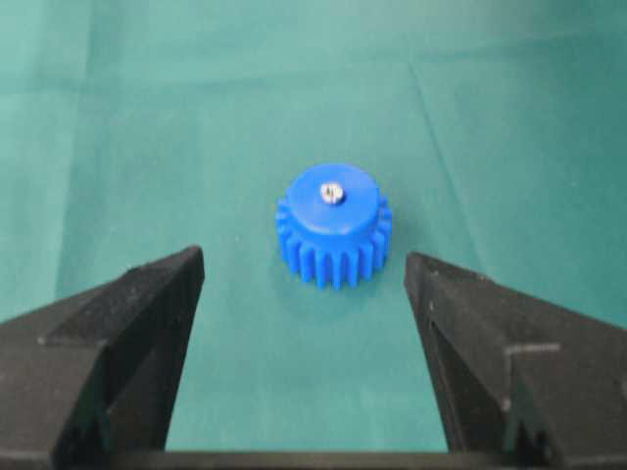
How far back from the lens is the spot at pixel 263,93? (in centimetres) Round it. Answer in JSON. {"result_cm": 45}
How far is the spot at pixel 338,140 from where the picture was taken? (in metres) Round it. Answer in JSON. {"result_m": 0.42}
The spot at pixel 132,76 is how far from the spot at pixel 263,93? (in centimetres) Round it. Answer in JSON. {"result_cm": 10}
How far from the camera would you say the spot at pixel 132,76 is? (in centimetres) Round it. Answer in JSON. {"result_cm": 47}
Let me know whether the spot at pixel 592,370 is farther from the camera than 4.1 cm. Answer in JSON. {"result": true}
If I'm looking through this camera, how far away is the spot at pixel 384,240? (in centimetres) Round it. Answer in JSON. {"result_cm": 35}
